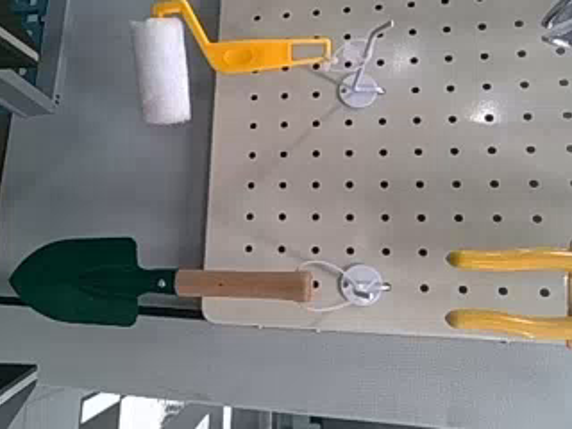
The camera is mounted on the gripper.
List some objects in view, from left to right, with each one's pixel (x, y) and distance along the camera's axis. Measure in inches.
green garden trowel: [100, 281]; 10.6 in
yellow paint roller: [159, 47]; 11.8 in

